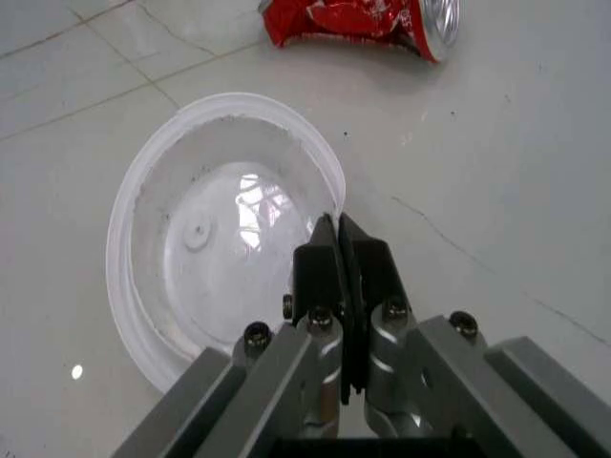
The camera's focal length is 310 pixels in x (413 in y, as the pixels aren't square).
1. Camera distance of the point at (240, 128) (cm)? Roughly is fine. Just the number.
17
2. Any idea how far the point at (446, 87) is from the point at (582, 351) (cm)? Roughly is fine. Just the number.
12
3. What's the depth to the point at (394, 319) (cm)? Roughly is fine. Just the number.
9
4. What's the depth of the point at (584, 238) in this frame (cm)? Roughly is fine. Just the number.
13
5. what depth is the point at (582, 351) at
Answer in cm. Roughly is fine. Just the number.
11
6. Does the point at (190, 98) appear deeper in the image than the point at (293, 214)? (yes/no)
yes
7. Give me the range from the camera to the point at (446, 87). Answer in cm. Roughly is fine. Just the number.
19
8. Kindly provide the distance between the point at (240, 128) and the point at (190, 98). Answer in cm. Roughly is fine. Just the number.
7
